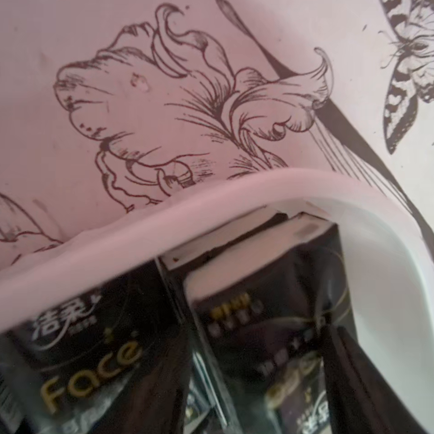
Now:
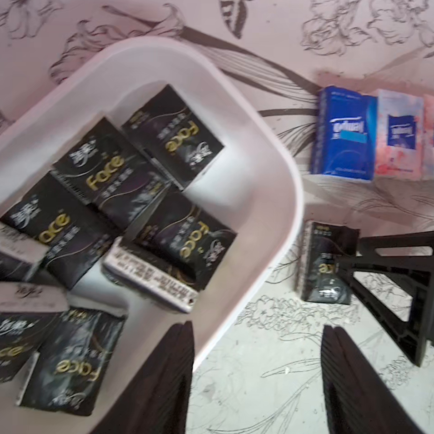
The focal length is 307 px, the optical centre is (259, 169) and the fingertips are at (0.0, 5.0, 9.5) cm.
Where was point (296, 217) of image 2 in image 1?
out of view
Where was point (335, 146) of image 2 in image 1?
out of view
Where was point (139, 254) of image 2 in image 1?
out of view
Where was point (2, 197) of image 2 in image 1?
out of view
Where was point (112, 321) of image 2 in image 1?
out of view
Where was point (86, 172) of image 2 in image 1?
[50, 368]
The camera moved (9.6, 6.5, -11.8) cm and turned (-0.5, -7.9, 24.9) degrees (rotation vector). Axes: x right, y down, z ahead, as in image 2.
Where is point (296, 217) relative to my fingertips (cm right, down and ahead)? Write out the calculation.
In image 1: out of view, so can't triangulate
Depth ≈ 20.4 cm
Right of the camera ≈ 2.4 cm
Down from the camera ≈ 3.0 cm
From the fingertips = (right, down, depth) - fingertips = (2.4, 3.0, 20.4) - (0.0, 5.0, 9.5) = (2.4, -2.0, 10.9) cm
Between the fingers? no
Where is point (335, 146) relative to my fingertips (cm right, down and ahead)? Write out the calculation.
In image 1: out of view, so can't triangulate
Depth ≈ 25.6 cm
Right of the camera = (x - centre x) * depth / focal length = (335 - 259) * 25.6 / 307 = 6.3 cm
Down from the camera = (y - centre y) * depth / focal length = (146 - 169) * 25.6 / 307 = -1.9 cm
From the fingertips = (right, down, depth) - fingertips = (6.3, -1.9, 25.6) - (0.0, 5.0, 9.5) = (6.3, -6.9, 16.1) cm
Between the fingers? no
